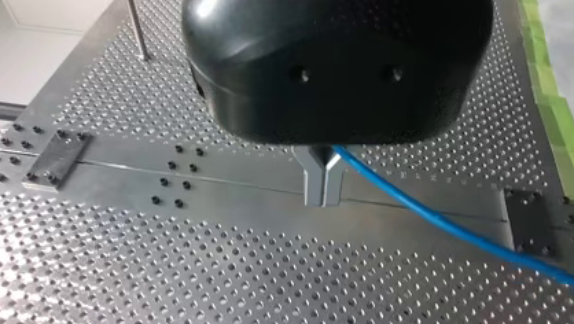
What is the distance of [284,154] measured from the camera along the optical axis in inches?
23.29

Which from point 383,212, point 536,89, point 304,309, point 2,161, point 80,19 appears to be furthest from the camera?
point 80,19

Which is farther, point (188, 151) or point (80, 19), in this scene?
point (80, 19)

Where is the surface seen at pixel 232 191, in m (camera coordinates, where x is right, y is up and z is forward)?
(-0.071, -0.039, 0.547)

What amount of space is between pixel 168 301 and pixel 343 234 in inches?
8.52

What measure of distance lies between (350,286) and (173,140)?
1.054ft

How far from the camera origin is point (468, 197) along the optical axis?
21.61 inches

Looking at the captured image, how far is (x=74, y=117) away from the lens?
0.63m

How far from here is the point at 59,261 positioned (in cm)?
47.8

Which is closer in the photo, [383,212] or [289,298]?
[289,298]

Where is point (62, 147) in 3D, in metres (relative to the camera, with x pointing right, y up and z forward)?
(-0.311, 0.020, 0.586)

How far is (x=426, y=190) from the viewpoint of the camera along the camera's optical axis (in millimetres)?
554

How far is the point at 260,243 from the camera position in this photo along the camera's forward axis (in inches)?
19.60

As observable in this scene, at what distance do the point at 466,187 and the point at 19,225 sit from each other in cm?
56.8

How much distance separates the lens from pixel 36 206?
1.726ft

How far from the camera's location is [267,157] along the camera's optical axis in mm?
588

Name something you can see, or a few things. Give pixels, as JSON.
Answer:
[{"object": "blue cable", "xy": [435, 221]}]

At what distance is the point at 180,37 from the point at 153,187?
34.1cm
